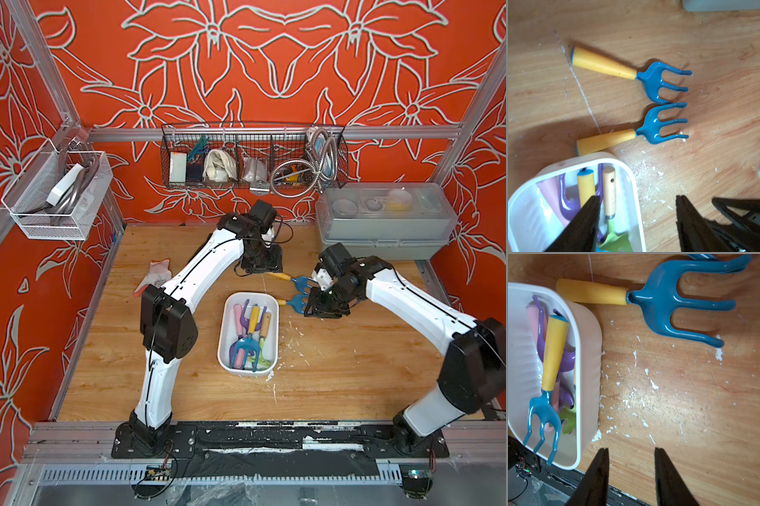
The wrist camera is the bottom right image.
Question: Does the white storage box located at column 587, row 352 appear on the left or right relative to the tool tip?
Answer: Left.

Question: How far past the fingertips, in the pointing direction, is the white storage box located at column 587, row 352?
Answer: About 4.1 inches.

